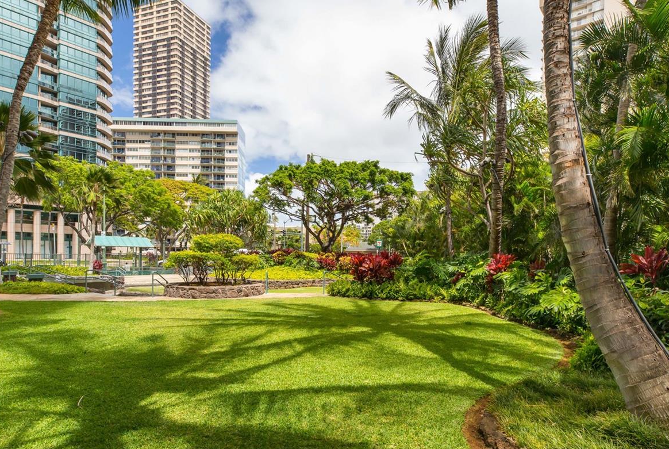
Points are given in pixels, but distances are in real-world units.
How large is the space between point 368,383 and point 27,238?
185 feet

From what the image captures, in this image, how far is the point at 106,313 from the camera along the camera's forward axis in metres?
9.48

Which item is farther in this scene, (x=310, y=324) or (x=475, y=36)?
(x=475, y=36)

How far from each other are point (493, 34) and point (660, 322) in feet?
29.4

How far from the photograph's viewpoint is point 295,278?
770 inches

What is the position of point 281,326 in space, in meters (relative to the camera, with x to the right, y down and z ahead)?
(-1.16, 2.28, 8.13)

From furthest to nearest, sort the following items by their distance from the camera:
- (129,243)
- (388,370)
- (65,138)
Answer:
(65,138) > (129,243) > (388,370)

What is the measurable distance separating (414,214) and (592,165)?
18.5 meters

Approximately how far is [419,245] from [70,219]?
47.7m

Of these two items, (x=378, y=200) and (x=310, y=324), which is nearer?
(x=310, y=324)

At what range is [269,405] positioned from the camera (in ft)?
13.4

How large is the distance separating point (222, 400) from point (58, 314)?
7.36 m

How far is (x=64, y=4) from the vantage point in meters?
11.0

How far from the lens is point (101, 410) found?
383 cm

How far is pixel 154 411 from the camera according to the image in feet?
12.7

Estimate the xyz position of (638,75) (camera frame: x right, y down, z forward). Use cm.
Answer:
(681, -329, 878)

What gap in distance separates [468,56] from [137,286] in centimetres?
1840

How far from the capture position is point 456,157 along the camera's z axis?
15.1 meters

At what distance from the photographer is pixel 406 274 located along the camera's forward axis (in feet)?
46.5

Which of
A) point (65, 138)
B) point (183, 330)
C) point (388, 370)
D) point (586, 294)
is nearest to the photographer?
point (586, 294)

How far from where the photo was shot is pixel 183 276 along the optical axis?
52.6 ft

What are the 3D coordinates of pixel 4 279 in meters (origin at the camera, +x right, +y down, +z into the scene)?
(-15.53, 2.68, 17.64)

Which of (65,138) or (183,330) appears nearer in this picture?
(183,330)
